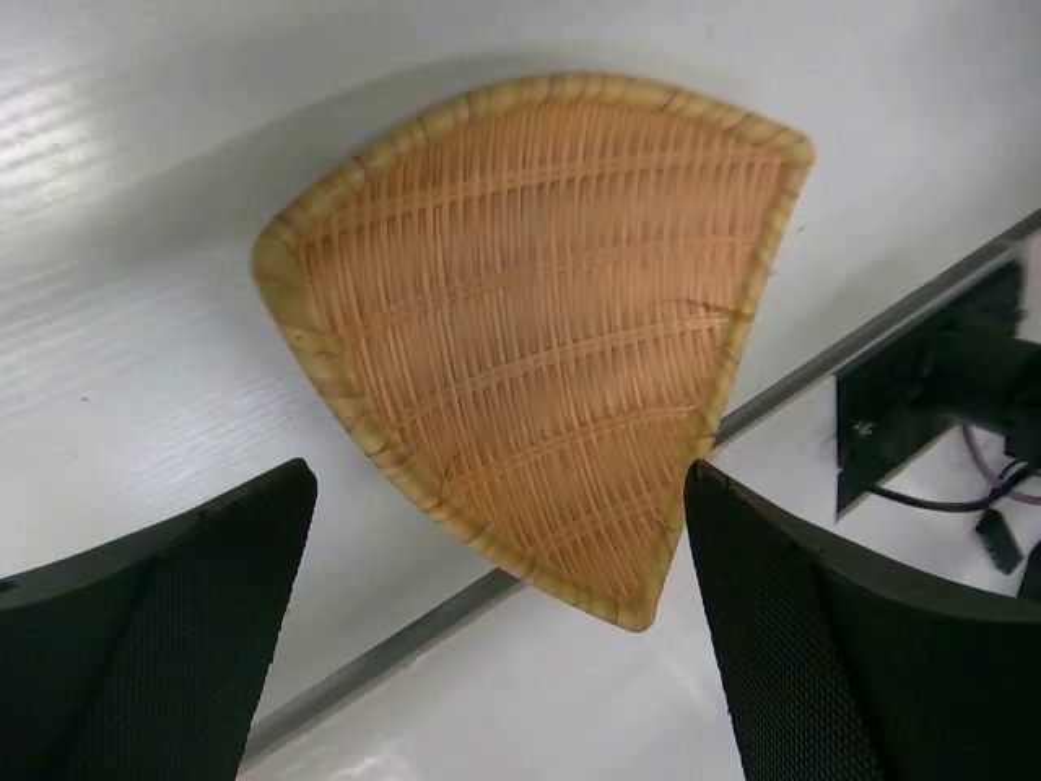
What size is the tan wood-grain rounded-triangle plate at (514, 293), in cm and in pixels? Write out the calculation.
True size ≈ 17.1 cm
Opposite edges: (426, 512), (577, 75)
Size in the image = √((577 - 426)² + (512 - 75)²) = 462 px
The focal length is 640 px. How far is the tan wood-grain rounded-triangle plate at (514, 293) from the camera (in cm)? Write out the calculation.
Distance from the camera = focal length · true size / size in the image = 640 · 17.1 / 462 = 23.7 cm
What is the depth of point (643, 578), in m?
0.29
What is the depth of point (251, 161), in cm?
20.9
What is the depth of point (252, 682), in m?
0.12
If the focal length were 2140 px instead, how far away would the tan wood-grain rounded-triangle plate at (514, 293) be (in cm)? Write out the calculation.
Distance from the camera = focal length · true size / size in the image = 2140 · 17.1 / 462 = 79.2 cm
